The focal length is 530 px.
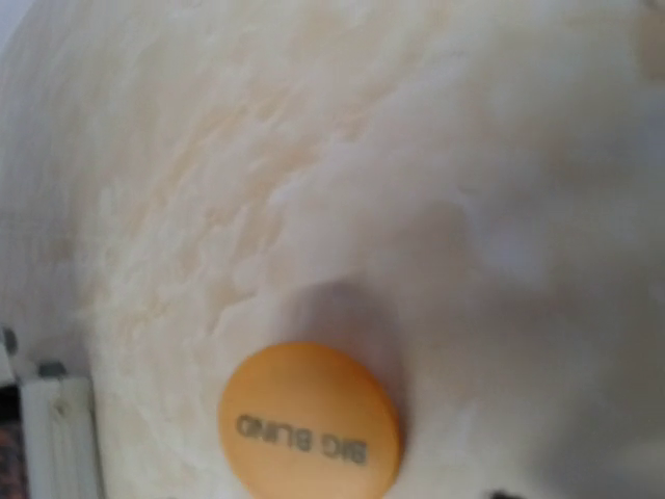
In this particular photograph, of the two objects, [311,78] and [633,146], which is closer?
[633,146]

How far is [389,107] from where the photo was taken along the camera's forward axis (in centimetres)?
13.1

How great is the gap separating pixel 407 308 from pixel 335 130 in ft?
0.173

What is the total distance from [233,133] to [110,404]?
5.25 inches

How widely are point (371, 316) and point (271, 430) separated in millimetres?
38

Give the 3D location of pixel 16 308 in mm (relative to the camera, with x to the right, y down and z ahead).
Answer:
(-203, 38, 315)

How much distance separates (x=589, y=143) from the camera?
0.323ft

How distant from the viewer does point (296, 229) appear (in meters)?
0.150

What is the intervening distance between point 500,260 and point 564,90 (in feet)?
0.125

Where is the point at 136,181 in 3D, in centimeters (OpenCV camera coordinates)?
(-8.0, -2.9, 21.3)

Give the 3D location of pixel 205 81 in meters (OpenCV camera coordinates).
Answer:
(-0.044, -0.061, 0.185)

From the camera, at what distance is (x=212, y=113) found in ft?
0.593

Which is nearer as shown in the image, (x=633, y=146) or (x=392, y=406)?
(x=633, y=146)

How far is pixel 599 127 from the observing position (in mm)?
97

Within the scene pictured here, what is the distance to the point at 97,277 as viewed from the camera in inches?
9.17

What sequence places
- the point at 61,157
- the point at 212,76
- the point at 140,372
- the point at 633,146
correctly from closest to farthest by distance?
the point at 633,146 < the point at 212,76 < the point at 140,372 < the point at 61,157

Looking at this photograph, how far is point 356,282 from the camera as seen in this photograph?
0.135 metres

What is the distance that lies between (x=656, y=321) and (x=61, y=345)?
0.265 meters

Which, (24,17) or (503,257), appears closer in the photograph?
(503,257)

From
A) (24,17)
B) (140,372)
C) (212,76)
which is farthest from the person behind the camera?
(24,17)

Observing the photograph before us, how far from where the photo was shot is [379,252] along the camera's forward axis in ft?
0.429

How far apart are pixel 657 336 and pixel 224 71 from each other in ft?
0.504

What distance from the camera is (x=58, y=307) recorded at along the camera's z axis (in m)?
0.263
